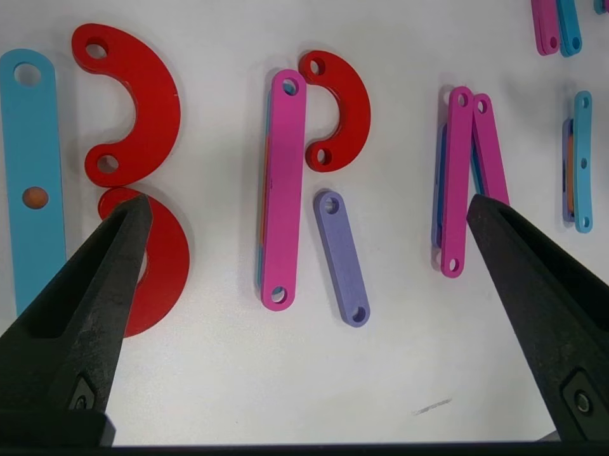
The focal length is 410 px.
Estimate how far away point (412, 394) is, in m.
0.288
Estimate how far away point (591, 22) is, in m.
0.354
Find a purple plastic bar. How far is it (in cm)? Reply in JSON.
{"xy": [328, 203], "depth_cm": 24.7}
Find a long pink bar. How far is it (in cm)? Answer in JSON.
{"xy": [460, 99], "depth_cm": 28.0}
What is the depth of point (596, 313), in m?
0.082
